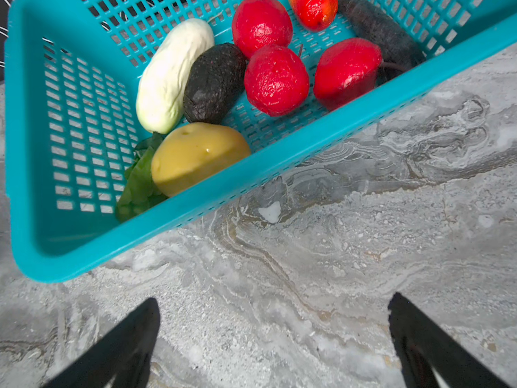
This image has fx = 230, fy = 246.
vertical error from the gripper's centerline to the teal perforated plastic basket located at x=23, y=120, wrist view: up 49 mm
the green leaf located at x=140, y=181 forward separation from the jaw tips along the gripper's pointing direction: 125 mm
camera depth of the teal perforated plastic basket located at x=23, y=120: 159 mm
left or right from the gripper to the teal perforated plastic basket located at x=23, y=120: left
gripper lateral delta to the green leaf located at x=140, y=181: left 119 mm
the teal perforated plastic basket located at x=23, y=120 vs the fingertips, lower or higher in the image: higher
